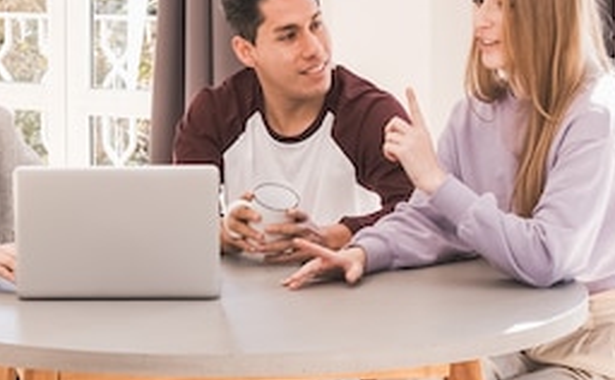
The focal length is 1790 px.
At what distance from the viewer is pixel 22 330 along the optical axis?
2.33m

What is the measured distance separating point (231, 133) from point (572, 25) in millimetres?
732

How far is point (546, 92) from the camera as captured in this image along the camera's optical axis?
2.86 m

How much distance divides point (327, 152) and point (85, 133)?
5.92ft

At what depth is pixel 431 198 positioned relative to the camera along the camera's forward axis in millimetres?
2778

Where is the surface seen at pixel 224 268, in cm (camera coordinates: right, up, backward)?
(-13, -12, -286)

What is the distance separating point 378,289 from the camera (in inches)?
105

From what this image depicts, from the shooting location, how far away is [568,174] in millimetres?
2743

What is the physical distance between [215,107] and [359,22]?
0.83m

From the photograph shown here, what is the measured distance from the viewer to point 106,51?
4.89 meters

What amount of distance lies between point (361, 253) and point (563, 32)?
481 millimetres

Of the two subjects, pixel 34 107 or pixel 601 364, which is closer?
pixel 601 364

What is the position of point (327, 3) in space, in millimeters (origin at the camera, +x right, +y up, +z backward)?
(48, 438, -4217)

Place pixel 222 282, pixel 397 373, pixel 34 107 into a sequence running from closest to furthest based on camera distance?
pixel 397 373
pixel 222 282
pixel 34 107

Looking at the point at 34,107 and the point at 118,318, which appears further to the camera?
the point at 34,107

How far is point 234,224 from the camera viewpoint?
2956 millimetres

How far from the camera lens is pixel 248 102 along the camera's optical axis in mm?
3318

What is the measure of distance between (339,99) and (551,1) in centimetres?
55

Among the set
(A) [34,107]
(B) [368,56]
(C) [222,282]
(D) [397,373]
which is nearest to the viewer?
(D) [397,373]

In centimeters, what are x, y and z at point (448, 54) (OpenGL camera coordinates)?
(32, 31, -407)

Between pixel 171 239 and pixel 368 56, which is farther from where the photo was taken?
pixel 368 56

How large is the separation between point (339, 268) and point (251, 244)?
26cm

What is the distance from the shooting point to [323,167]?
3254 millimetres
